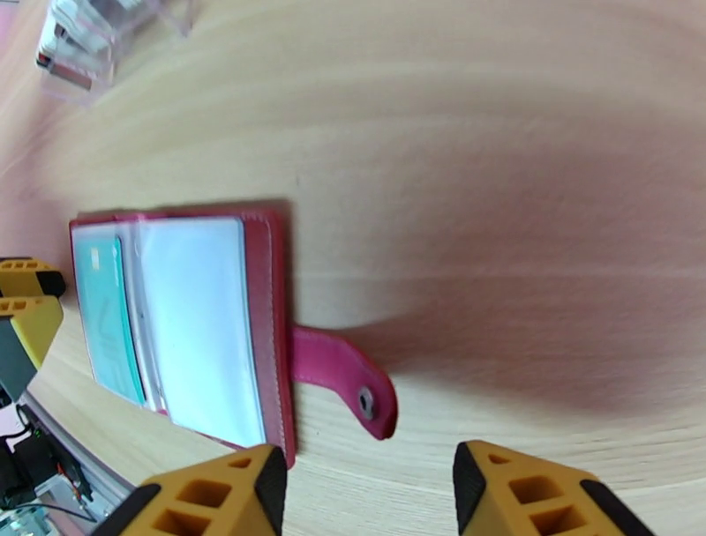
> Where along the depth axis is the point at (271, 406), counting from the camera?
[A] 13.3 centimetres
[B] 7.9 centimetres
A
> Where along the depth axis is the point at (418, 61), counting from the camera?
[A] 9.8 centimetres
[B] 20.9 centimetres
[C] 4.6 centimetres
A
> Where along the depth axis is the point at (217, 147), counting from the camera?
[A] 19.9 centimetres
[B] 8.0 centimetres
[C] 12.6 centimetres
C
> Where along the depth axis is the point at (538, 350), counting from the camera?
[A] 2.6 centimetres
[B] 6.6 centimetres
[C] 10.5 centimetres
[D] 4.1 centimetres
C
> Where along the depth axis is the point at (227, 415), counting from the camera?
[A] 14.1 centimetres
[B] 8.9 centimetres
A
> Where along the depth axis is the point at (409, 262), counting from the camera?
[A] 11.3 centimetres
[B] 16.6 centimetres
A
